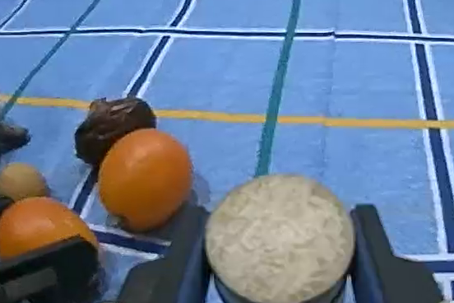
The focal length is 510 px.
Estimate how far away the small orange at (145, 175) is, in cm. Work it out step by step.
True size ~ 3.8 cm
Edges: (113, 213), (177, 140)
Size in pixels = sqrt((177 - 113)**2 + (213 - 140)**2) = 97 px
Depth = focal length * true size / size in pixels = 510 * 3.8 / 97 = 20.0 cm
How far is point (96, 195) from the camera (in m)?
0.208
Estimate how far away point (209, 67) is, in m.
0.282
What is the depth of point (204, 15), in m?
0.334
